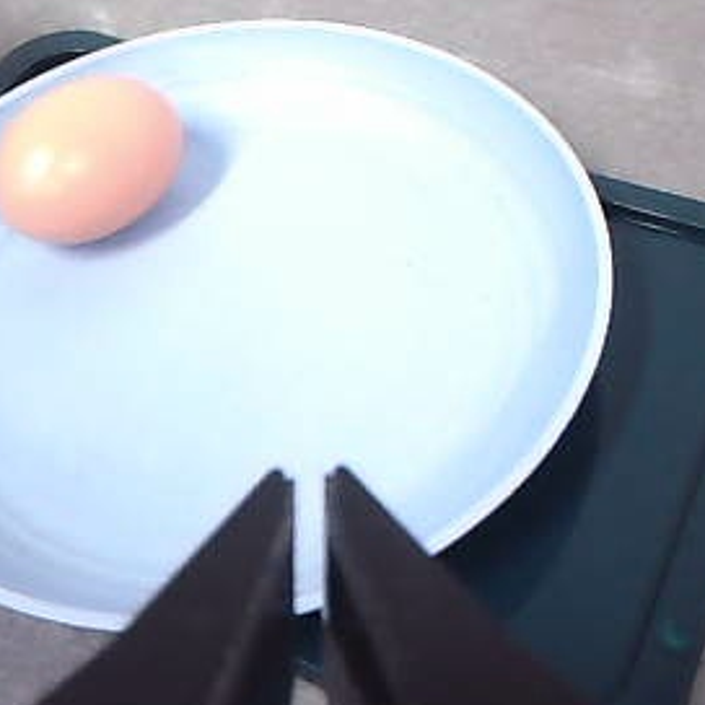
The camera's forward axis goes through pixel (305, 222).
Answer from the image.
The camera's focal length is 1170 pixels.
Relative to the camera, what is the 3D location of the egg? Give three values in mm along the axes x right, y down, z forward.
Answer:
(-59, -16, 310)
